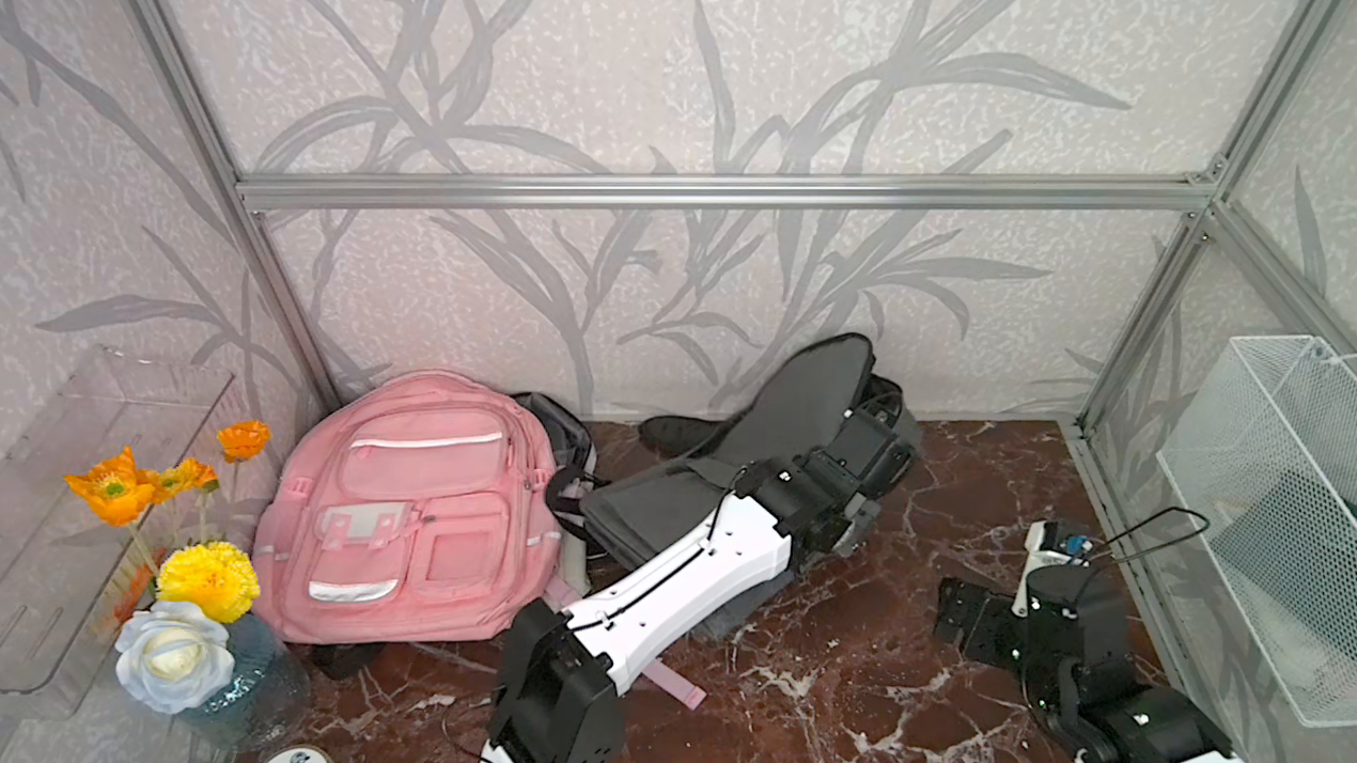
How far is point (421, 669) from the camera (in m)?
0.969
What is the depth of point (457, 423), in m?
1.125
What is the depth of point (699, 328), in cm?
115.1
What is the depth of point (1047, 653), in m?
0.610
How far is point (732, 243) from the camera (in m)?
1.049
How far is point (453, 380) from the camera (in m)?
1.173
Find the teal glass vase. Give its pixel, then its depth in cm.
(262, 695), 84.6 cm
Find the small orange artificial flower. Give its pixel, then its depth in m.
(245, 438), 0.751 m
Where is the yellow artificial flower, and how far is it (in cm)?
(218, 576), 68.3 cm
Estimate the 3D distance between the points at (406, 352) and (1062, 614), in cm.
95.9
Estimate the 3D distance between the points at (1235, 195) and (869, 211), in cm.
43.2
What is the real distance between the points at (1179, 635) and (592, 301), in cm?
91.7
